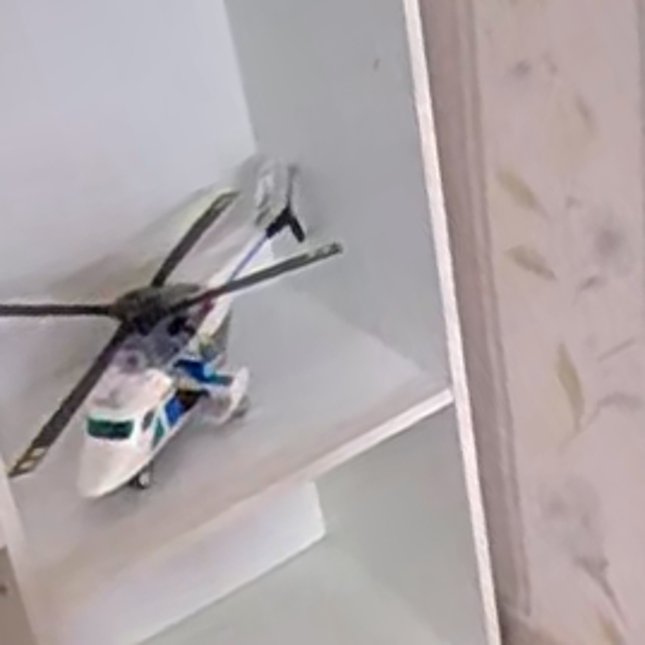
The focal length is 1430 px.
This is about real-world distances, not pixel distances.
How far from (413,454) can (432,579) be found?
0.375ft

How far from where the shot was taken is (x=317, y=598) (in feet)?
3.829

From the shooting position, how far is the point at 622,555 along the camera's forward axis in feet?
2.991

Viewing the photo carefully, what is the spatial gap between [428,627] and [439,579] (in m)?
0.046

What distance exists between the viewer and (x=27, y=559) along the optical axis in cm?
86.4

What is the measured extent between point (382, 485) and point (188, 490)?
336 millimetres

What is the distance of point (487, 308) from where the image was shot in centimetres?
91.4

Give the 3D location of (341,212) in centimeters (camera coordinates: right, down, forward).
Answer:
(1.4, -7.9, 102.2)

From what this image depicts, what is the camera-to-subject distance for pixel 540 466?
0.954 metres

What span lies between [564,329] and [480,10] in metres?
0.205

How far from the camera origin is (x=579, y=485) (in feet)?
2.993

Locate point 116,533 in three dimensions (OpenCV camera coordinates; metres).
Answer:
(-0.123, 0.126, 0.880)

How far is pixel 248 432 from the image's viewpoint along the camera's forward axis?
36.88 inches

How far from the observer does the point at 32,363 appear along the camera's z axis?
96.4 cm

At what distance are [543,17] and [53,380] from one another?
42.3 centimetres

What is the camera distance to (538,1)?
0.734m

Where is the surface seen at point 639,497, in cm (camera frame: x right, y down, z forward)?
(19.3, 10.6, 87.0)
